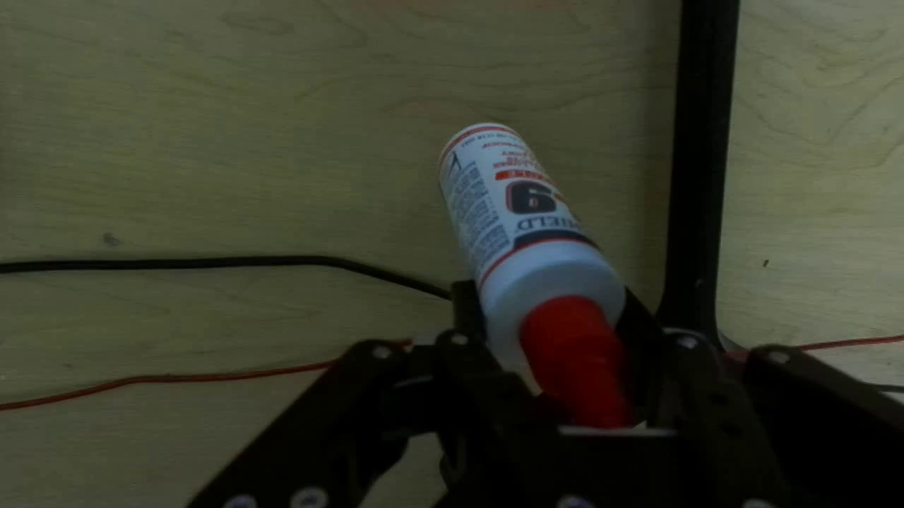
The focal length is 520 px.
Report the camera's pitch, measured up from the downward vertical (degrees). ~32°
